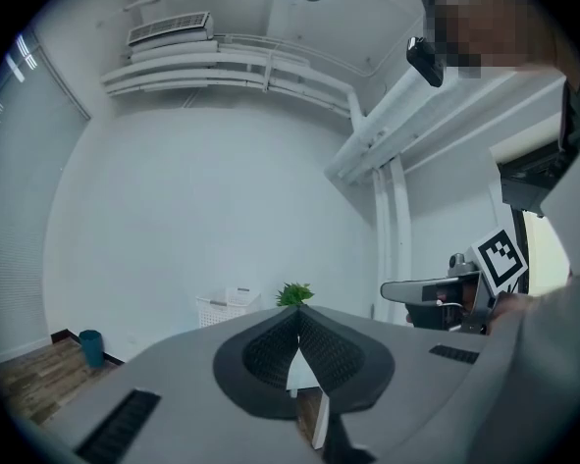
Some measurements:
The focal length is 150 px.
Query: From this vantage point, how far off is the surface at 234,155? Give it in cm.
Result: 119.2
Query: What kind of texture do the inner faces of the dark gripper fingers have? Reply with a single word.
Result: Ridged
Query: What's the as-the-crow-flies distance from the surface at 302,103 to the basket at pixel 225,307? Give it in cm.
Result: 222.6
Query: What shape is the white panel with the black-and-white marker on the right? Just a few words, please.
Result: A square, tilted on its corner
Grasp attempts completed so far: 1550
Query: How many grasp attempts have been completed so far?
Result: So far, 1550 grasp attempts have been completed.
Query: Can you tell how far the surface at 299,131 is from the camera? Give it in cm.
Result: 141.9
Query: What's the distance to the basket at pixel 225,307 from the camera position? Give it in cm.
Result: 59.1
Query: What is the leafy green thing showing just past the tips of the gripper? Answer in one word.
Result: Plant
